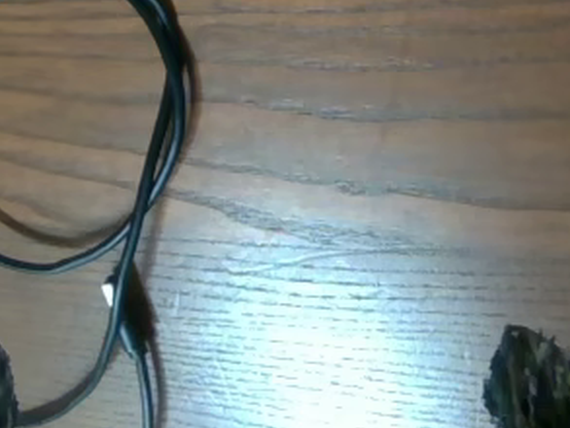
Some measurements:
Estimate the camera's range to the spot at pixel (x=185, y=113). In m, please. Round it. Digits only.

0.23

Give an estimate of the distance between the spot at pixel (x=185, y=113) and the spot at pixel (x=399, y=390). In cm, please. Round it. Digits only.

13

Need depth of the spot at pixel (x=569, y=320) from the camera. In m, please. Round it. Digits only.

0.22

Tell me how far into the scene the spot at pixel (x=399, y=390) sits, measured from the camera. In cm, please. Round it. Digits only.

25

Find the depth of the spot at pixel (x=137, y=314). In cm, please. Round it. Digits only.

26

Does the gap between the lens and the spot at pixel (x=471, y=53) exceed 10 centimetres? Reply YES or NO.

YES.

